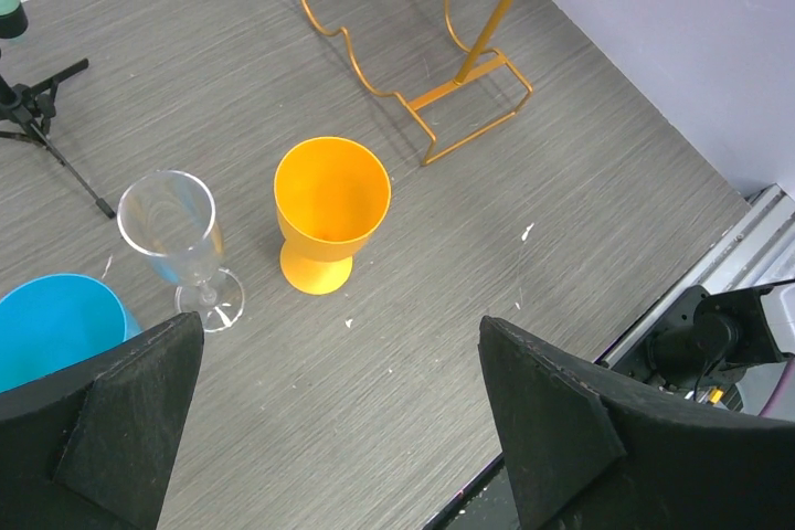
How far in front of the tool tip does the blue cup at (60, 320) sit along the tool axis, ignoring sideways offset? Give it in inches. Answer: 4.2in
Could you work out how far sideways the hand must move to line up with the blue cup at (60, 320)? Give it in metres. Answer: Left 0.200m
